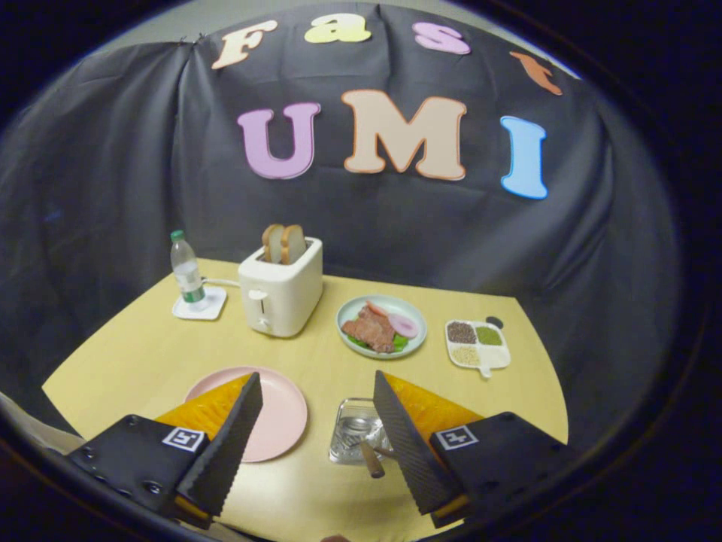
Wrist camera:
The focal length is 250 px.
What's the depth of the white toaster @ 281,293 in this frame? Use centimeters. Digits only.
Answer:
42
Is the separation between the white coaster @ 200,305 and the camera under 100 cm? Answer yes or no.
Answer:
yes
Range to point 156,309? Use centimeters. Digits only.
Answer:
49
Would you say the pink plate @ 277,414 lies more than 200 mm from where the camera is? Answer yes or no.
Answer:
yes
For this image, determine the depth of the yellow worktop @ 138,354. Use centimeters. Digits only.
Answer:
34
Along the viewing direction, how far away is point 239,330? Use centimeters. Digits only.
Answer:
48
